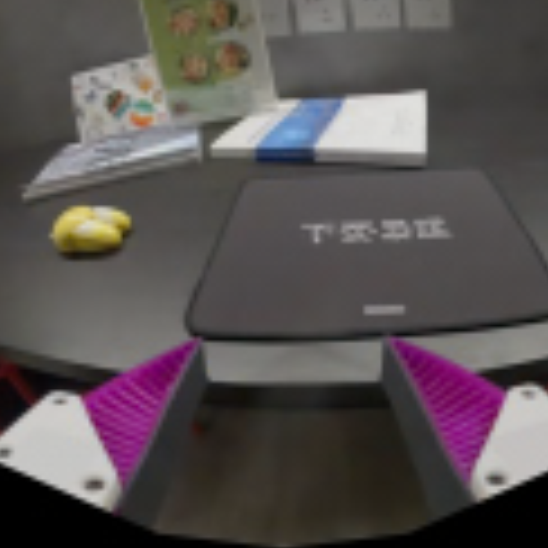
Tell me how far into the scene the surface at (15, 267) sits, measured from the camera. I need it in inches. About 15.2 inches
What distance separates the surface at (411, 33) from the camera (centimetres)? About 59.3 centimetres
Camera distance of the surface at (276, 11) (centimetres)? About 59.6 centimetres
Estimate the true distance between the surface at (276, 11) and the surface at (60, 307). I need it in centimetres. About 61.0 centimetres
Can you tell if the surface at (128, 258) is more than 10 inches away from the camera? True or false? True
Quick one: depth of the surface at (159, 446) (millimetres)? About 102 millimetres
